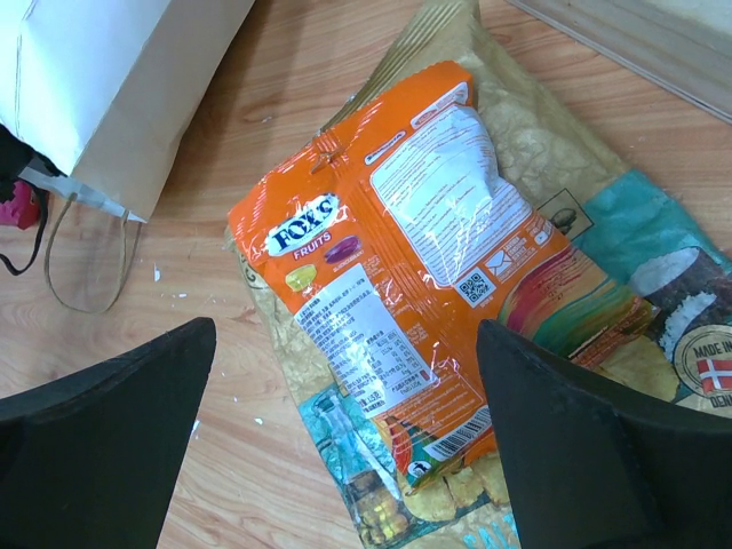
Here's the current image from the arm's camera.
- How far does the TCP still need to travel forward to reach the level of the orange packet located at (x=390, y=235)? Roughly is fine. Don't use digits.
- Five centimetres
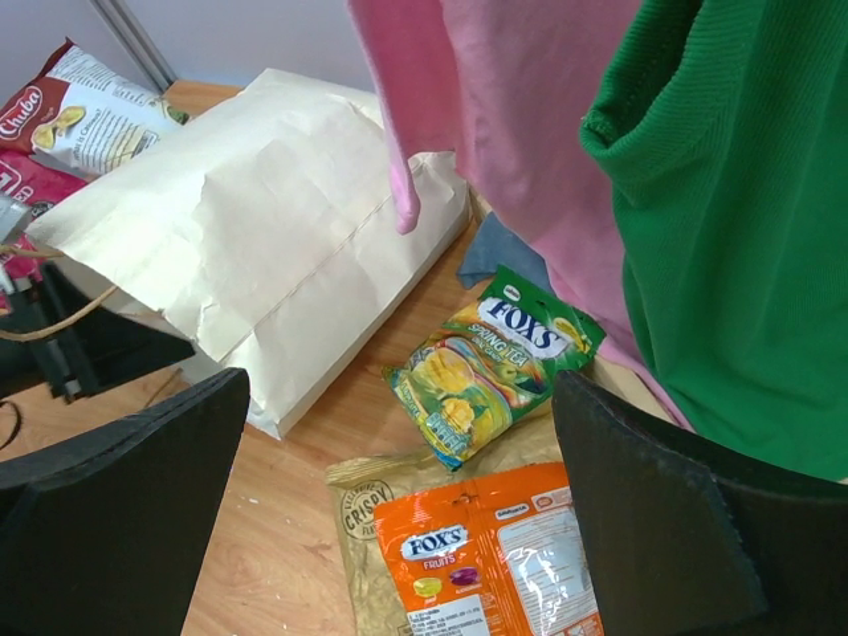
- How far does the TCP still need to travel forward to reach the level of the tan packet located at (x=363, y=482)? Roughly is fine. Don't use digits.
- Eight centimetres
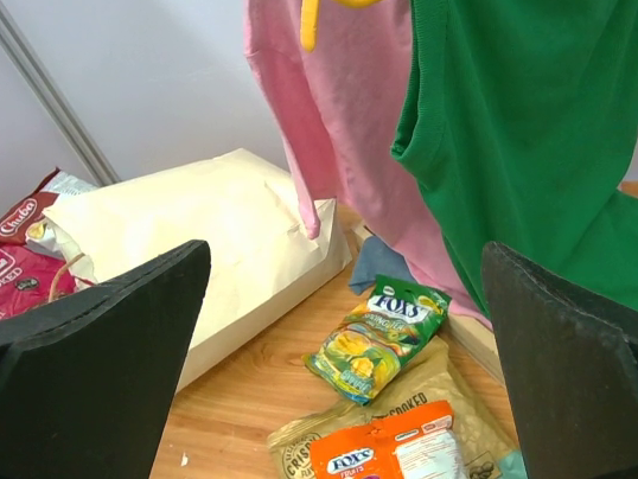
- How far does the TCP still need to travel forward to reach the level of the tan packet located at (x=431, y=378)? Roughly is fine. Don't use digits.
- Eight centimetres
